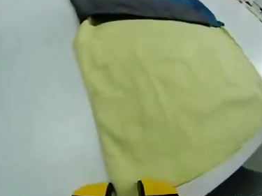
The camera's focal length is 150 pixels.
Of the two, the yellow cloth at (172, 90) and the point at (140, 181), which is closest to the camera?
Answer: The point at (140, 181)
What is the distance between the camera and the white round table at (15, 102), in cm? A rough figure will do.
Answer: Around 13cm
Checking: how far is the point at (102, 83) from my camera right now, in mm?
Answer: Around 160mm
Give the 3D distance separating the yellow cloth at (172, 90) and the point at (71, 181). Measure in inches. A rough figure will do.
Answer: Around 6in
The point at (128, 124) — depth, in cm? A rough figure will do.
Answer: Around 14cm
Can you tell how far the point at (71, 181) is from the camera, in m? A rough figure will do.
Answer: Around 0.11m
